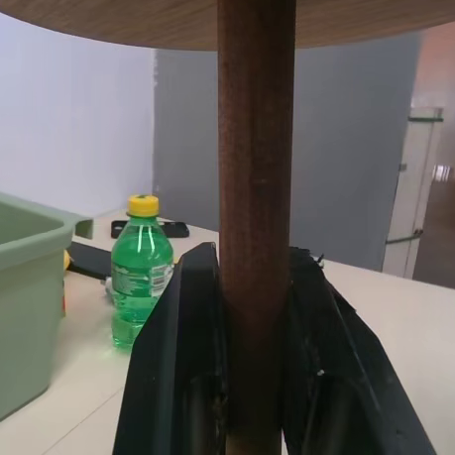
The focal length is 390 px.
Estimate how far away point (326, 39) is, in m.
0.11
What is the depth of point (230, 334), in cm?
7.0
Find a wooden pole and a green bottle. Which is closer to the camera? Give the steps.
Wooden pole: pixel (256, 8), depth ≈ 6.6 cm
Green bottle: pixel (143, 251), depth ≈ 37.0 cm
Compare the depths: 6.6 < 37.0
Closer: wooden pole
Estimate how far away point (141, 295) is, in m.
0.38
